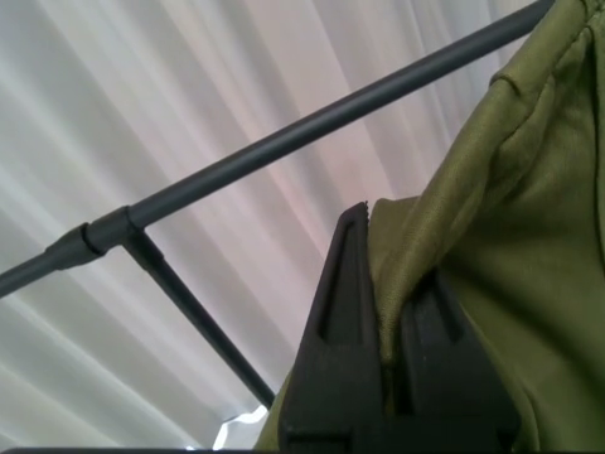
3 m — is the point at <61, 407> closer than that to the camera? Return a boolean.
True
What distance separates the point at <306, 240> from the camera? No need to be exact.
About 1.3 m.
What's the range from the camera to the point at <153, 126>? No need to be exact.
About 1.1 m.
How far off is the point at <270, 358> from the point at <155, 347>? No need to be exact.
About 0.4 m.
